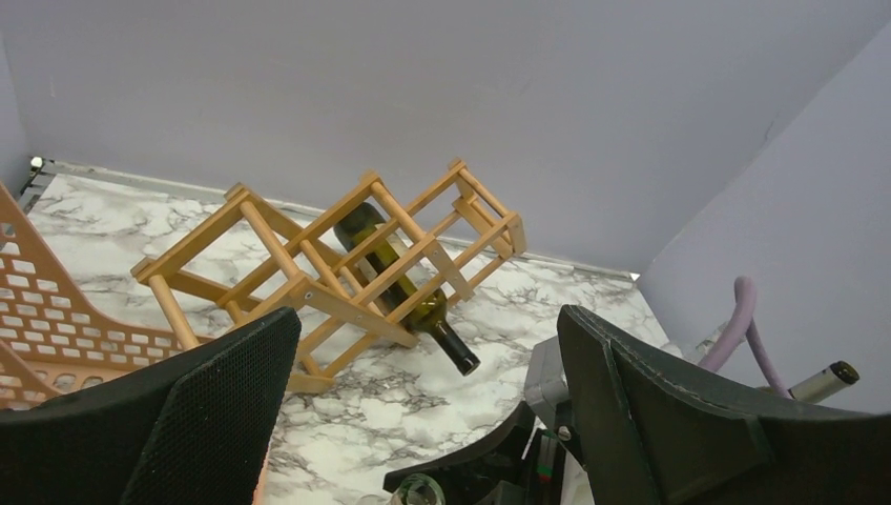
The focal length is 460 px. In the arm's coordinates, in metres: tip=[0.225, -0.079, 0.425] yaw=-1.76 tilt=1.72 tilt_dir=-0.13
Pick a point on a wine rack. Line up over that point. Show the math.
Wine rack: pixel (351, 304)
Where the gripper would land: below the image
Offset right in the image: about 0.005 m
Offset up in the image: about 0.204 m
Image right, in the arm's axes = (cos(yaw), sin(yaw)) = (cos(-1.76), sin(-1.76)) = (-0.188, -0.982)
Image up, in the arm's axes = (-sin(yaw), cos(yaw)) = (0.982, -0.188)
Move = offset right * image right + offset up * image up = 0.005 * (-0.188, -0.982) + 0.204 * (0.982, -0.188) = (0.199, -0.043) m
Goal = tip + move = (0.225, -0.079) + (0.199, -0.043) = (0.424, -0.122) m
Distance to move = sqrt(0.199^2 + (-0.043)^2) = 0.204 m
Lined up before the move (within 0.02 m)? 0.204 >= 0.02, so no
